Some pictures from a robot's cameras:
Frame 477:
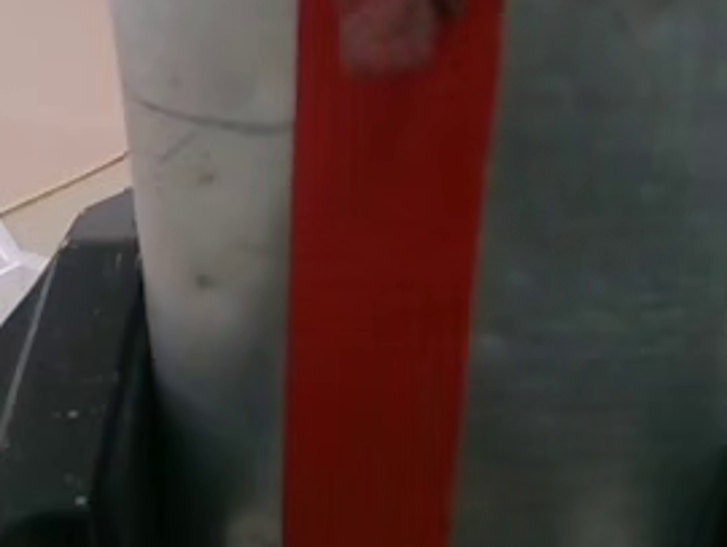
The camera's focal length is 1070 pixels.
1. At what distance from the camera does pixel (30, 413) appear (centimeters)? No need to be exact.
6
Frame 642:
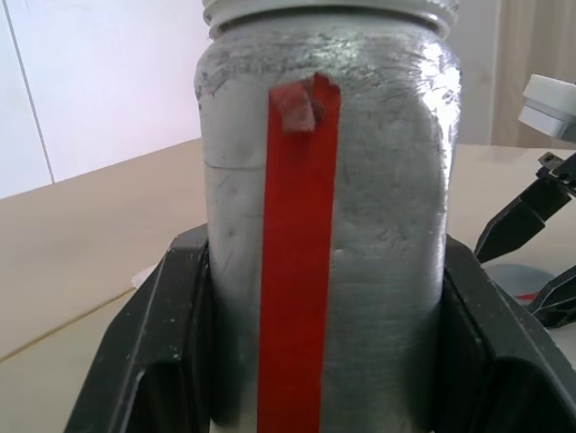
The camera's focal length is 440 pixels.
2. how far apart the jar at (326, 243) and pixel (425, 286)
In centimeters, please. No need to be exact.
2
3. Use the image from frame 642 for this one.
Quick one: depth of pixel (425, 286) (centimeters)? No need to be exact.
7
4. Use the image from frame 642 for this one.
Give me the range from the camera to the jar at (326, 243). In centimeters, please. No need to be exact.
6
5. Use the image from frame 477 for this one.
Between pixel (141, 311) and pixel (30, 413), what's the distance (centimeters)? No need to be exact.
1
